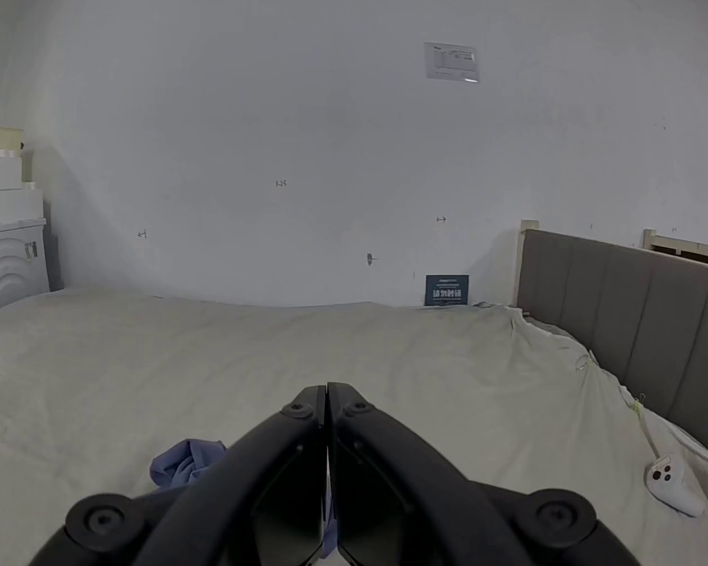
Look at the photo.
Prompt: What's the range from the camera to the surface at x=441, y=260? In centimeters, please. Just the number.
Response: 120.1

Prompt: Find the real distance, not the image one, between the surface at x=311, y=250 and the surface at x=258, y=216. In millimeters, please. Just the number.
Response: 242

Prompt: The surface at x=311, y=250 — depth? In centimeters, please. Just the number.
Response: 118.9

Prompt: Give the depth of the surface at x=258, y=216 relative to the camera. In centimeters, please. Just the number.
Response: 115.8

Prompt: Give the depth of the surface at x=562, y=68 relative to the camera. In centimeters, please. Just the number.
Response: 100.0

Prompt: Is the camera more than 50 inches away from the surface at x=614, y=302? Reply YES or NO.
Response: NO

